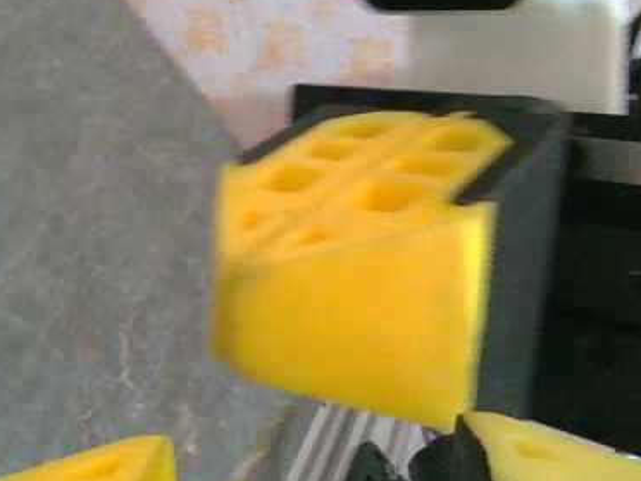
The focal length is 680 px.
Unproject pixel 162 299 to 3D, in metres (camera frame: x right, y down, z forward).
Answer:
(-0.119, 0.044, 0.511)

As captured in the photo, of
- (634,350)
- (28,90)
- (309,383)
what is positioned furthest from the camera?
(28,90)

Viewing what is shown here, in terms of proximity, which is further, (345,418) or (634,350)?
(345,418)

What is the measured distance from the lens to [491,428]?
8.4 cm

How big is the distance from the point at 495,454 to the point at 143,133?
569 mm

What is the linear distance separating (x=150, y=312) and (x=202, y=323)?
49 millimetres

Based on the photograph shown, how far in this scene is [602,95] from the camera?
0.153m

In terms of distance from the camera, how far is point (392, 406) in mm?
97

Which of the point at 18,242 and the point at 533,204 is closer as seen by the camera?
the point at 533,204

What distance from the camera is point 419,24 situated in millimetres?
166

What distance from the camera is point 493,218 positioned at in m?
0.098

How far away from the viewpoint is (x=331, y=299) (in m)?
0.091

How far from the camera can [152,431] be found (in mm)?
438

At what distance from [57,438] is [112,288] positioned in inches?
4.74

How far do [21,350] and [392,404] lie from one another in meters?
0.354

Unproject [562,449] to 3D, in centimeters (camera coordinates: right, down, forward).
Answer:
(2.7, 2.3, 7.8)

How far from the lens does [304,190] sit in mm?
108

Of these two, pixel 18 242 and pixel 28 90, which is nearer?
pixel 18 242

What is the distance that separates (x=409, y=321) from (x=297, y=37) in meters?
0.658

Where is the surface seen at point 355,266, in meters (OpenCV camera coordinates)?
(0.005, 0.003, 0.091)

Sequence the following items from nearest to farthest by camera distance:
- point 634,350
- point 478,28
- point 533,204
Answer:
point 533,204, point 634,350, point 478,28

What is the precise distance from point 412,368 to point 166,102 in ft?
1.991

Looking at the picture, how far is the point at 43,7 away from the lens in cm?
58.8
